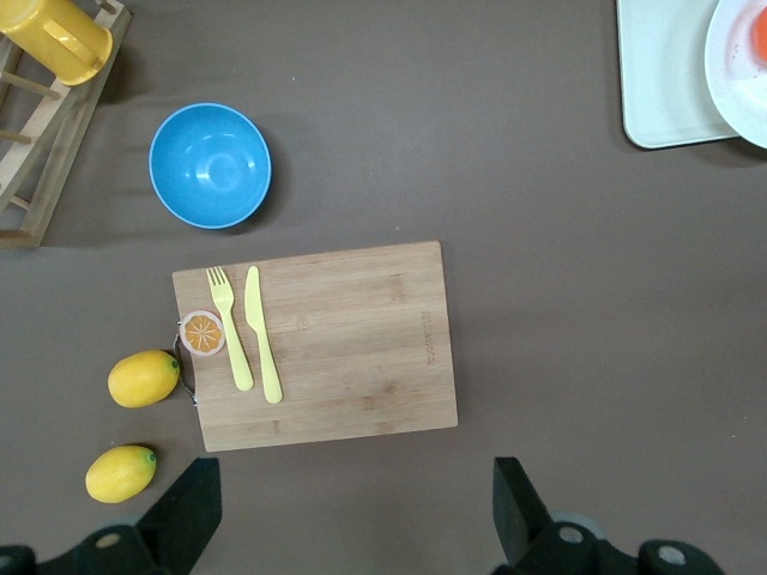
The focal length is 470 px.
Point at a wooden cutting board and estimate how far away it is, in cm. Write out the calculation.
Location: (357, 326)
Edge pixels: (192, 361), (448, 333)
Span in the image = √((448 - 192)² + (361 - 333)²) = 258 px
Physical span ≈ 32.4 cm
Distance = focal length · physical span / span in the image = 470 · 32.4 / 258 = 59.0 cm
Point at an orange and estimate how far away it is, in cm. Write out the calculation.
Location: (200, 330)
Edge pixels: (202, 310), (202, 355)
Span in the image = 355 - 310 = 45 px
Physical span ≈ 5.6 cm
Distance = focal length · physical span / span in the image = 470 · 5.6 / 45 = 58.5 cm
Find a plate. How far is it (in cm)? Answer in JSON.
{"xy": [736, 72], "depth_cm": 53.7}
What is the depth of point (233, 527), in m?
0.631
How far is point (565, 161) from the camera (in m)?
0.556
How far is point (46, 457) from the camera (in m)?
0.619
